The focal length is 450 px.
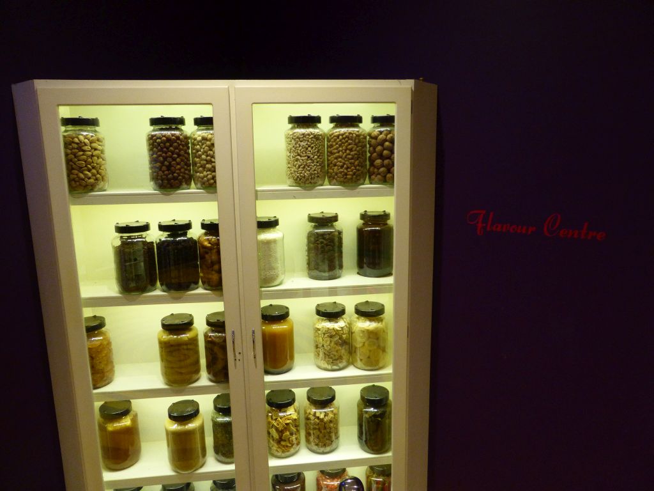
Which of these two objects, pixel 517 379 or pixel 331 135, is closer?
pixel 331 135

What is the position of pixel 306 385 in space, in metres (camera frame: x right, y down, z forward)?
(-0.07, 0.45, 1.47)

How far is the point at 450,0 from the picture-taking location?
5.04 ft

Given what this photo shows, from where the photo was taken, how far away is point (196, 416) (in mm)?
1495

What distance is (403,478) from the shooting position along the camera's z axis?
156cm

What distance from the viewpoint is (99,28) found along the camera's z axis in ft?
4.92

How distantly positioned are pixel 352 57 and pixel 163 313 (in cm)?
110

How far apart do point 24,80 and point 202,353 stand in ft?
3.54

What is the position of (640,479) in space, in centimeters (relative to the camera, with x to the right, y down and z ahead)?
(121, 90, 175)

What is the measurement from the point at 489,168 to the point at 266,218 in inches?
31.5

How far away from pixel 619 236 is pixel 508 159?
0.49 metres

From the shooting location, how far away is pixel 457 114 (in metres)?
1.56

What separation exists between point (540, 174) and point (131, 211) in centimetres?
139

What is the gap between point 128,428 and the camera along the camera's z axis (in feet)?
4.82

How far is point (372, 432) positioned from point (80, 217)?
1.20 m

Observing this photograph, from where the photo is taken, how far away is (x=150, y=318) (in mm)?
1538

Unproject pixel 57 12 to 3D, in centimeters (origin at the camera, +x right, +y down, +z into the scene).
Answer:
(-88, -76, 147)

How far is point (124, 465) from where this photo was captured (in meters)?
1.48

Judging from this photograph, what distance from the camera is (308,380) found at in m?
1.46

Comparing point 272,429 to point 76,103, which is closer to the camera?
point 76,103
